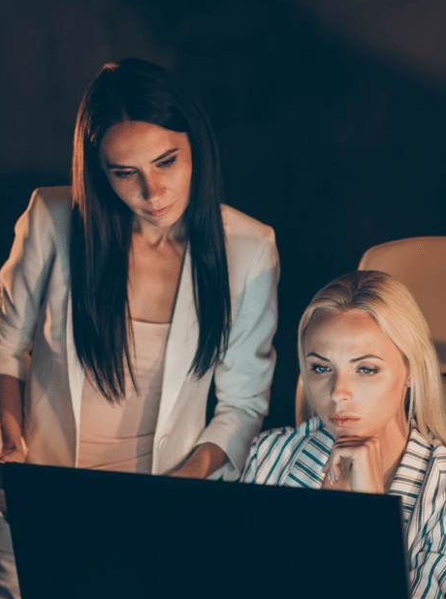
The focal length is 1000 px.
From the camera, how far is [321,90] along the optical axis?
9.69 ft

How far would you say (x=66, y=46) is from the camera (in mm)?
3067

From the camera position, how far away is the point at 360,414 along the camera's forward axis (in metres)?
2.75

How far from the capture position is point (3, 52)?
3110 mm

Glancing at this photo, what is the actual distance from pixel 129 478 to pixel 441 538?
99 centimetres

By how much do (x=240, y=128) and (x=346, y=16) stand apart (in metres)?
0.45

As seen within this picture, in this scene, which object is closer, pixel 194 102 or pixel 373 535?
pixel 373 535

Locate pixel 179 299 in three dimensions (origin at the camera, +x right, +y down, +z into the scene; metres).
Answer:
(-0.13, 0.00, 3.00)

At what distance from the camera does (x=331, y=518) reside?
2.00m

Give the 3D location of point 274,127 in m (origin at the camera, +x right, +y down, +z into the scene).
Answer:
(0.15, -0.50, 2.96)

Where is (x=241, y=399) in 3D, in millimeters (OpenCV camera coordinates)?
(57, 302, 2991)

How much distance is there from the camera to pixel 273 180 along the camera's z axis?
9.71ft

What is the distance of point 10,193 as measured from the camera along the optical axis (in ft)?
10.2

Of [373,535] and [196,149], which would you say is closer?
[373,535]

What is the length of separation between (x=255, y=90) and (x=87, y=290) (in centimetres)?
78

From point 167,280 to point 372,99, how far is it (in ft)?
2.64

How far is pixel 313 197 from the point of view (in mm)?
2948

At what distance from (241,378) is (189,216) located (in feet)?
1.67

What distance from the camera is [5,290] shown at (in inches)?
122

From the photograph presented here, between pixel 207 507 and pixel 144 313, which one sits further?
pixel 144 313

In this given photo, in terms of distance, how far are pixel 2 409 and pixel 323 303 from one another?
105 centimetres
